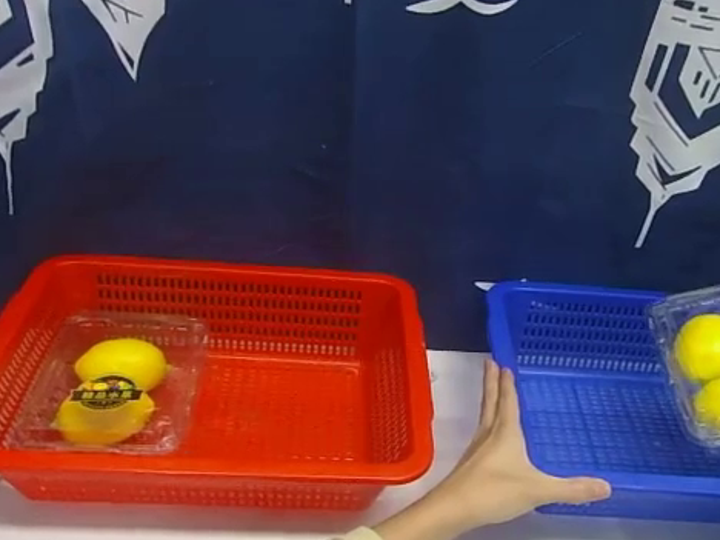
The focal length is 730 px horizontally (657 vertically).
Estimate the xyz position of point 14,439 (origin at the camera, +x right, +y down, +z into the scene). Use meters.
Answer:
(-0.266, 0.146, 0.568)

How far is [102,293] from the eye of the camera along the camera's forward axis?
70.5cm

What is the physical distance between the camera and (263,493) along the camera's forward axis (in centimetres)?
56.5

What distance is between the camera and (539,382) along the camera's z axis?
734 mm

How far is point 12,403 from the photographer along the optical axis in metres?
0.581

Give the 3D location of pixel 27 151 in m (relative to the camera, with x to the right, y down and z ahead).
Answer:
(-0.271, -0.107, 0.619)

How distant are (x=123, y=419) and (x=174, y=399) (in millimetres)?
45

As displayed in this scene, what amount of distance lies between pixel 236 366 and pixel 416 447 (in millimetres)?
260

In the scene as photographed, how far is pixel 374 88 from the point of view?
0.582m

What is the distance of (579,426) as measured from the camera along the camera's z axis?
69.3 cm

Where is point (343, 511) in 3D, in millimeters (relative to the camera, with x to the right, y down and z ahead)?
(-13, 217, 578)

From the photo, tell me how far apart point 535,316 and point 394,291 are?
15.7cm

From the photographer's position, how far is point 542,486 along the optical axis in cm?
49.7

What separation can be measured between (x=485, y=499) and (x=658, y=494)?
0.235 meters

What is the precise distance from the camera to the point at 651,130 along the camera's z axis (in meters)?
0.610

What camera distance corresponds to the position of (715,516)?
0.617 meters
